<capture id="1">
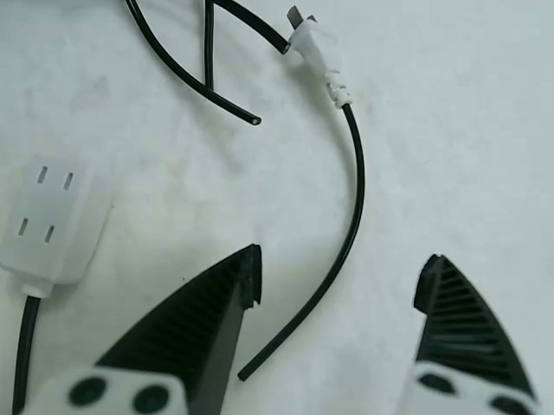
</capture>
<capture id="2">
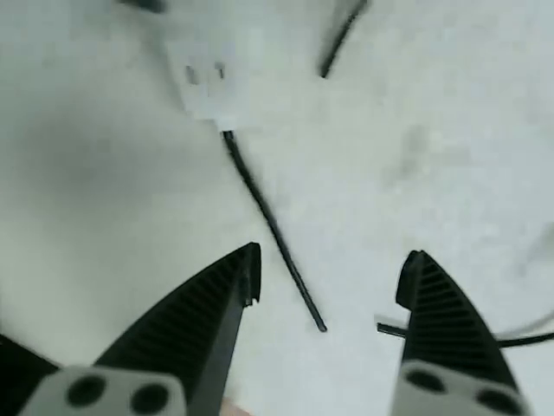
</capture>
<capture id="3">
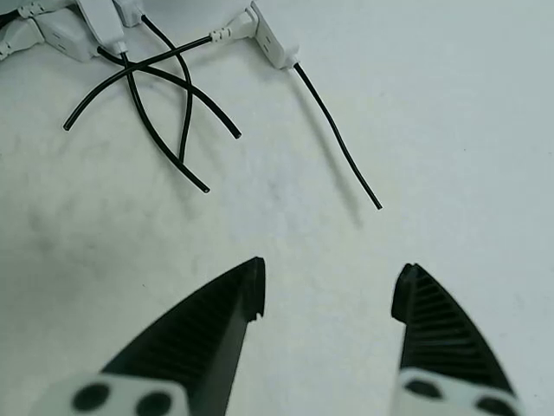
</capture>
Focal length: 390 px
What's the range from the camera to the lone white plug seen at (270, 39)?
Somewhere near 30.1cm.

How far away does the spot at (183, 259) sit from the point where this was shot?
26.8cm.

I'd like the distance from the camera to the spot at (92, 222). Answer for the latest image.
I'd estimate 26.6cm.

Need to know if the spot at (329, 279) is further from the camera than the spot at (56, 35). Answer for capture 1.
No

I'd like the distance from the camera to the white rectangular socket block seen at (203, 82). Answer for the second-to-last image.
The depth is 18.2cm.

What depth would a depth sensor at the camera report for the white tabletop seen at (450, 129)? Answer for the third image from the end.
Its depth is about 17.4cm.

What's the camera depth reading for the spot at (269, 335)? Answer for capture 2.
Close to 24.6cm.

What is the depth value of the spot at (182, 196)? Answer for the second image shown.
20.8cm.

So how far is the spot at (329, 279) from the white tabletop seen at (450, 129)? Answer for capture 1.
My estimate is 8.6cm.

